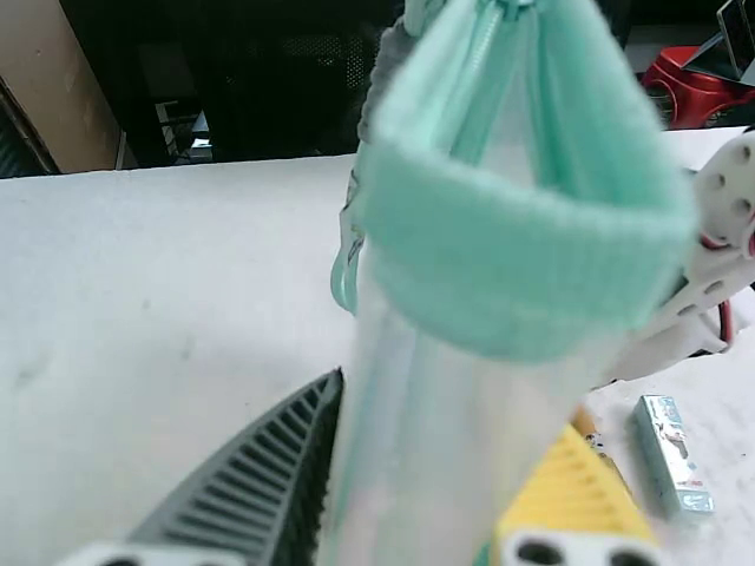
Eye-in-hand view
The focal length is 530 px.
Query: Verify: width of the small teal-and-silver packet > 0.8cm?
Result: Yes.
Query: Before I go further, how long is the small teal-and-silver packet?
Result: 5.7cm.
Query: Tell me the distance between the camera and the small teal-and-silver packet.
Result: 24.3cm.
